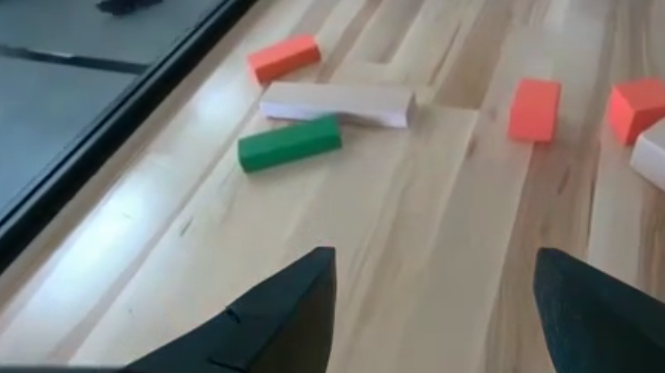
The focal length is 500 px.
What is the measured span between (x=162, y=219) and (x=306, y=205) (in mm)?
103

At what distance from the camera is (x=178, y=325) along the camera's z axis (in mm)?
307

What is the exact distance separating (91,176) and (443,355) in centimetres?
30.8

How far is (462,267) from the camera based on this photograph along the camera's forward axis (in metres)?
0.285

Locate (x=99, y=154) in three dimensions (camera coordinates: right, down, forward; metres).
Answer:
(-0.183, -0.025, 0.423)

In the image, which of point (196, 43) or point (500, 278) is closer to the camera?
point (500, 278)

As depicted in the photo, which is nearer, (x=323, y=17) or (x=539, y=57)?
(x=539, y=57)

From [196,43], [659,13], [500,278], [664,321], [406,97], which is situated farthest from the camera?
[196,43]

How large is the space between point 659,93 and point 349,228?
0.220 metres

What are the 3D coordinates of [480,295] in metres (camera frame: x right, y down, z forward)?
(0.083, 0.061, 0.271)

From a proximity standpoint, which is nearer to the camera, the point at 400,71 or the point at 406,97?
the point at 406,97

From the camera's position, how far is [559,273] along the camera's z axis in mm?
89

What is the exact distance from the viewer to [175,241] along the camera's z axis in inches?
13.88

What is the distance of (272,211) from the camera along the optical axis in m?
0.349

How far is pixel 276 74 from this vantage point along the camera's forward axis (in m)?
0.452

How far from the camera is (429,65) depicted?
419 millimetres

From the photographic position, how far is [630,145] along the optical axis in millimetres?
313

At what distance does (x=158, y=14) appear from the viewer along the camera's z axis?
2.593m

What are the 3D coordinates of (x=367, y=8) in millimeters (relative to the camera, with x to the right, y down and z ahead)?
(37, -179, 502)

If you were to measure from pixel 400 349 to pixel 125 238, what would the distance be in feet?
0.688

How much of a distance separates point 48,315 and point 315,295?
12.18 inches

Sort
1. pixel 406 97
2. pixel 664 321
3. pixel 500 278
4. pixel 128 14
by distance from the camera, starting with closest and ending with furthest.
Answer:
pixel 664 321
pixel 500 278
pixel 406 97
pixel 128 14

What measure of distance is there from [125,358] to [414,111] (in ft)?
0.830
